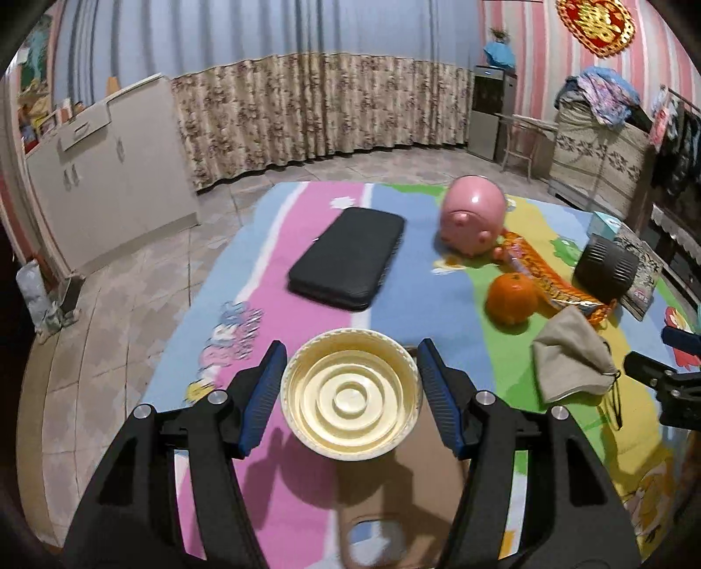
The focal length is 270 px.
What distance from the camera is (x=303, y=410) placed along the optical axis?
0.328 ft

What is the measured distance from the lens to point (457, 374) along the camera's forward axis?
0.085 metres

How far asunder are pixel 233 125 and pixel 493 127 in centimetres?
237.0

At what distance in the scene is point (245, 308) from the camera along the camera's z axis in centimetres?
21.9

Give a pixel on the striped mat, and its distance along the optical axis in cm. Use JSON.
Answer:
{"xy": [307, 210], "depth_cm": 34.3}

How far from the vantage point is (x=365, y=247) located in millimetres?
269

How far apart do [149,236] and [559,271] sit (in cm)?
176.3

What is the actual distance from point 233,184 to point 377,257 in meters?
1.984

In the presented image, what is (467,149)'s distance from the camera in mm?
2561

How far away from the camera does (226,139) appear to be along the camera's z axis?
168.2 centimetres

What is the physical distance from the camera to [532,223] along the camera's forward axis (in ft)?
1.093

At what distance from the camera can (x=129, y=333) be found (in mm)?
780

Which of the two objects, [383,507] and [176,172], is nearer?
[383,507]

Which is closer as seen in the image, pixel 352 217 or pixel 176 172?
pixel 352 217

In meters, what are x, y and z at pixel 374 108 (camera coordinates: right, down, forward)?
(0.218, -1.520, 2.080)

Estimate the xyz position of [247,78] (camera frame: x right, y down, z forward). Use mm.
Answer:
(-742, -1439, 1449)

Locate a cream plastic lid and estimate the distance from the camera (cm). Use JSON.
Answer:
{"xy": [351, 396], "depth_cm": 10.4}

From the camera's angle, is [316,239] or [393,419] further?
[316,239]

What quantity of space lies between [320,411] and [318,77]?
2260 millimetres
